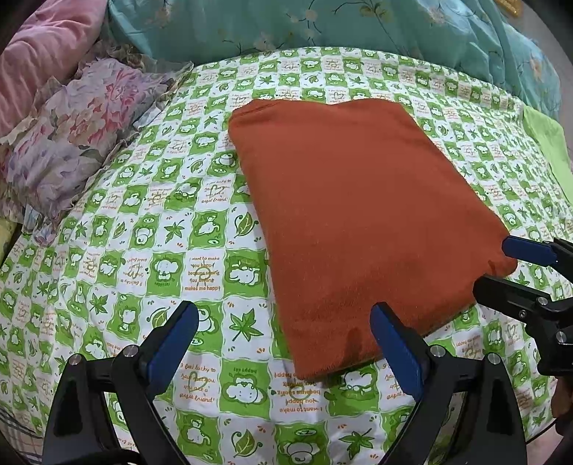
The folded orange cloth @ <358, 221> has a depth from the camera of 16 cm.
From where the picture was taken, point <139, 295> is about 18 cm away.
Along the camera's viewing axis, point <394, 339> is 8 cm out.
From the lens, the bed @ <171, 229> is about 22 cm away.
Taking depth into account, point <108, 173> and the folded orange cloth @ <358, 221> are 36 cm apart.
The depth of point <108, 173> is 27 cm.
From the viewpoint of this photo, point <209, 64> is 35 cm away.
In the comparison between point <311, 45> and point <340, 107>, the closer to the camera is point <340, 107>.
